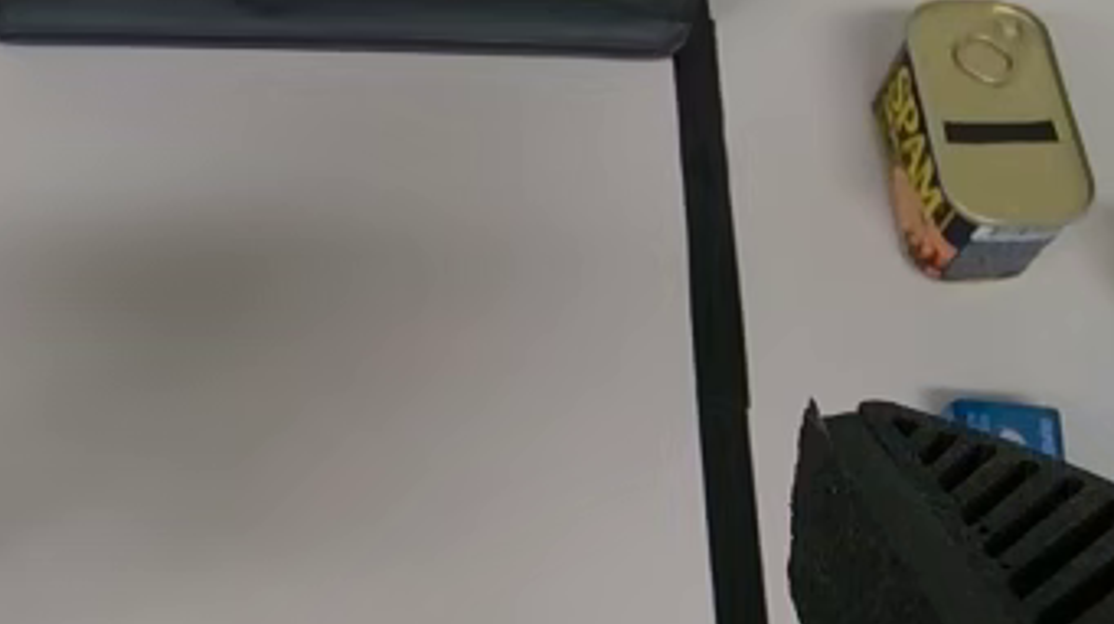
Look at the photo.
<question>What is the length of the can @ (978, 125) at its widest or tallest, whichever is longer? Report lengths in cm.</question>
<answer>About 11cm</answer>
